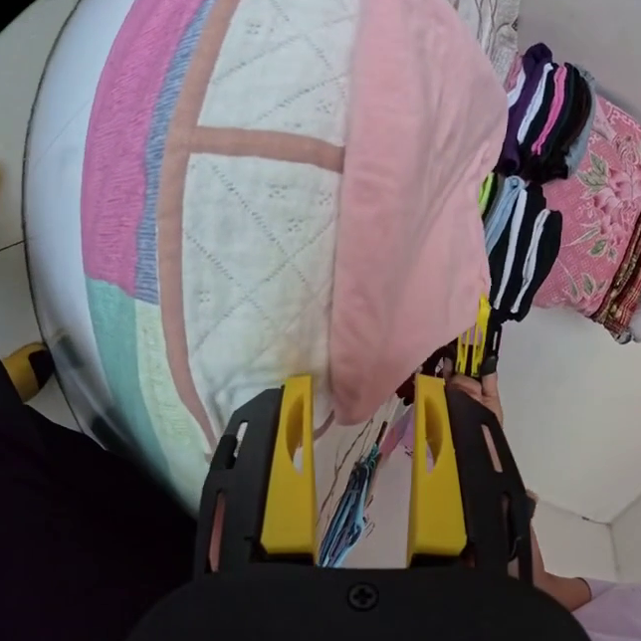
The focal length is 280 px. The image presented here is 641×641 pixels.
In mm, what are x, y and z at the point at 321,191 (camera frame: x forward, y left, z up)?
(143, 0, 68)

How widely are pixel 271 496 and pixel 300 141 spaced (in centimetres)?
14.9

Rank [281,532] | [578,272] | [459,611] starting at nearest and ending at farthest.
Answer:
1. [459,611]
2. [281,532]
3. [578,272]

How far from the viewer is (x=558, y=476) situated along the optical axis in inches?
52.83

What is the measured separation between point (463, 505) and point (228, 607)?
0.210ft

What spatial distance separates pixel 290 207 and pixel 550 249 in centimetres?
70.2

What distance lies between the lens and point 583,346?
3.726 feet

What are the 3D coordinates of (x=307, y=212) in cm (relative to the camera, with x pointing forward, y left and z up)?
(14.5, 0.8, 5.7)

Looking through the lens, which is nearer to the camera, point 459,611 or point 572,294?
point 459,611

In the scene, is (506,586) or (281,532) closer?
(506,586)

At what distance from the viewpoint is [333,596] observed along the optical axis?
1.42 inches

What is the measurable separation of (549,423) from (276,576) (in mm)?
2053

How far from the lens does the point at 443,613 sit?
0.029m

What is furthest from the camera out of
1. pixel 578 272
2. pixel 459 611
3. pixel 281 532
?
pixel 578 272

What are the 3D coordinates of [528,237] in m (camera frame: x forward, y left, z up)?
(0.578, -0.503, 0.237)

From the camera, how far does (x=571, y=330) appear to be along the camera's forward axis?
1163 millimetres

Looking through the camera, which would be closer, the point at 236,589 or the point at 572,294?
the point at 236,589

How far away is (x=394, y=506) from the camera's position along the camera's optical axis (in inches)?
57.47

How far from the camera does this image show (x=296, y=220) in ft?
0.475

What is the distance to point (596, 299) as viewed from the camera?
73.1 centimetres

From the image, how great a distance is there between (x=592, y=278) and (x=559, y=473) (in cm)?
159.0

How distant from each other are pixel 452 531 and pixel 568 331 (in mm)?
1739

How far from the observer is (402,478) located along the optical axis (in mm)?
1634
